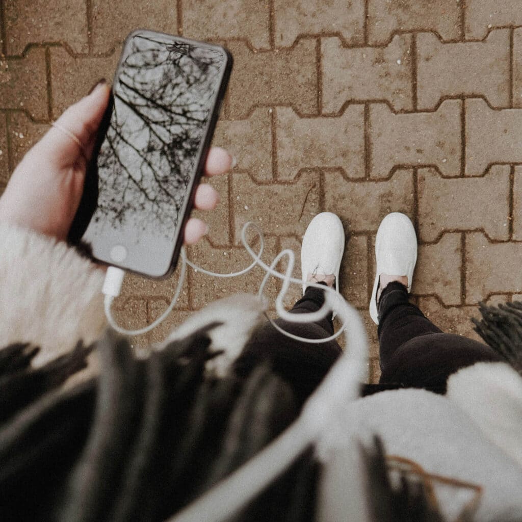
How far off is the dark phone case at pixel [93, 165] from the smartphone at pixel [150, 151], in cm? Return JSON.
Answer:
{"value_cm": 3.5}
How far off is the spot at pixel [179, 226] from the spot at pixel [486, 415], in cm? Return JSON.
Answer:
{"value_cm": 19.2}
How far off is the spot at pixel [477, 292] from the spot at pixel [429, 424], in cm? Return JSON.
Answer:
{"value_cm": 26.8}
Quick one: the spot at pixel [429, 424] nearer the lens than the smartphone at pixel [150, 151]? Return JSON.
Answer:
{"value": true}
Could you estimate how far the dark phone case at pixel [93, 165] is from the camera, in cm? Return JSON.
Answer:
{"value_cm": 38.6}
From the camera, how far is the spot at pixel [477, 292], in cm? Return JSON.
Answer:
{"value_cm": 52.8}
